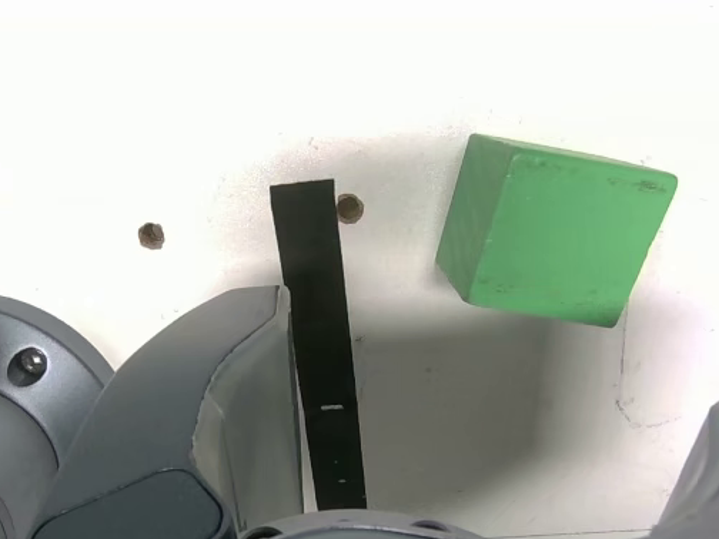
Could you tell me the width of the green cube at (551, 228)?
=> 5.2 centimetres wide.
